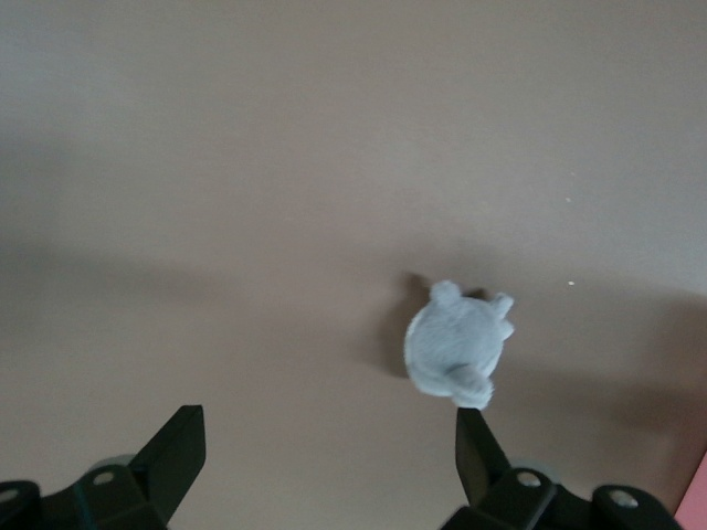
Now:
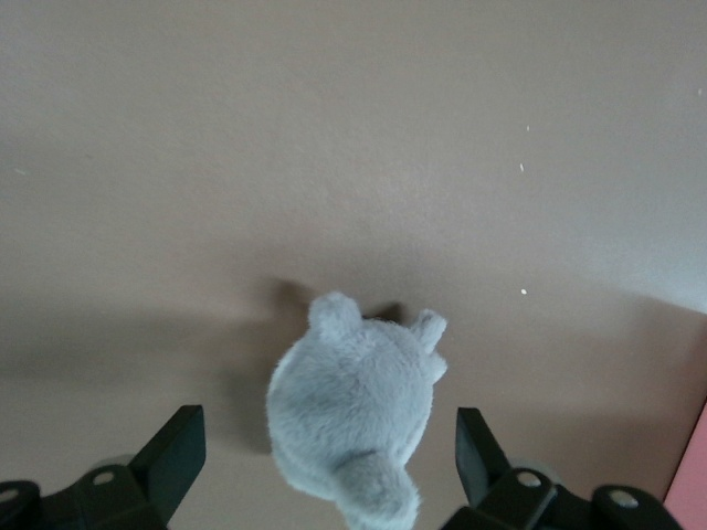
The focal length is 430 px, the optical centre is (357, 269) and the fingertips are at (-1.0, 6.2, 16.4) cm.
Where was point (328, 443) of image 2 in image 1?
[443, 359]
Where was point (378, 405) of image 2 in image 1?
[470, 341]
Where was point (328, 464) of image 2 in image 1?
[443, 369]
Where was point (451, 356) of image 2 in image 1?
[516, 323]
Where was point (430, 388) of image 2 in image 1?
[501, 339]
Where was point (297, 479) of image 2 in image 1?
[425, 383]
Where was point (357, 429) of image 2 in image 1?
[459, 352]
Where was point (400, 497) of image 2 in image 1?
[482, 384]
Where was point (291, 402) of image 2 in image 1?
[421, 339]
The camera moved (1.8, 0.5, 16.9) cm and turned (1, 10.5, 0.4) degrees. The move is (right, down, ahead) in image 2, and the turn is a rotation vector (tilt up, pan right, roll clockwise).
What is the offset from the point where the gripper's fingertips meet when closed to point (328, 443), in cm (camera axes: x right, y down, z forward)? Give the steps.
Match in image 1: (443, 359)
Lens distortion: small
With the camera's turn undone = (443, 359) rotated by (-1, -10.5, -0.4) degrees = (364, 365)
Parallax in y = 365 - 443 = -78 px
Pixels from centre = 365 - 269 = 96 px
Depth = (focal length · move down - pixels from centre · move ahead) / parallax = (430 · 0.5 - 96 · 16.9) / (-78) = (215 - 1622.4) / (-78) = -1407.4 / (-78) = 18.0 cm
Right of the camera = (x - centre x) · depth / focal length = (328 - 357) · 18.0 / 430 = -1.2 cm
Down from the camera = (y - centre y) · depth / focal length = (443 - 269) · 18.0 / 430 = 7.3 cm
Offset = (right, down, depth) - fingertips = (-1.2, 7.3, 18.0) - (-1.0, 6.2, 16.4) = (-0.2, 1.1, 1.6) cm
Is that point where the fingertips would close? maybe
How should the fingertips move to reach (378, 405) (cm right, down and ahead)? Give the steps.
Match in image 1: (470, 341)
Lens distortion: small
With the camera's turn undone = (470, 341) rotated by (-1, -10.5, -0.4) degrees = (389, 346)
Parallax in y = 346 - 405 = -59 px
Pixels from centre = 346 - 269 = 77 px
Depth = (focal length · move down - pixels from centre · move ahead) / parallax = (430 · 0.5 - 77 · 16.9) / (-59) = (215 - 1301.3) / (-59) = -1086.3 / (-59) = 18.4 cm
Right of the camera = (x - centre x) · depth / focal length = (378 - 357) · 18.4 / 430 = 0.9 cm
Down from the camera = (y - centre y) · depth / focal length = (405 - 269) · 18.4 / 430 = 5.8 cm
Offset = (right, down, depth) - fingertips = (0.9, 5.8, 18.4) - (-1.0, 6.2, 16.4) = (1.9, -0.4, 2.0) cm
Is that point where the fingertips would close? no
